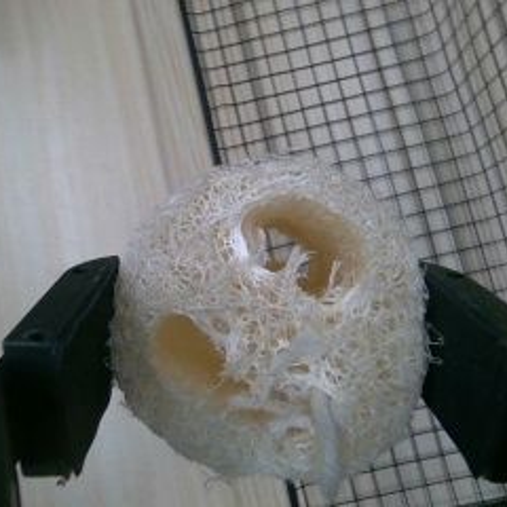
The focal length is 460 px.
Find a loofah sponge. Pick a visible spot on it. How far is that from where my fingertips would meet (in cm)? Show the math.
Where the fingertips would meet: pixel (251, 280), depth ≈ 11.2 cm
Loofah sponge: pixel (269, 349), depth ≈ 7.1 cm
Ahead = object depth - fingertip depth = 7.1 - 11.2 = -4.1 cm
Right of the fingertips ≈ 0.0 cm
Down from the fingertips ≈ 0.8 cm
Straight-line distance = √(ahead² + right² + down²) = √((-4.1)² + 0.0² + 0.8²) = 4.2 cm
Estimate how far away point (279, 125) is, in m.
0.276
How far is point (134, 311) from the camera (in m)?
0.079
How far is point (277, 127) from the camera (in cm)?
27.6
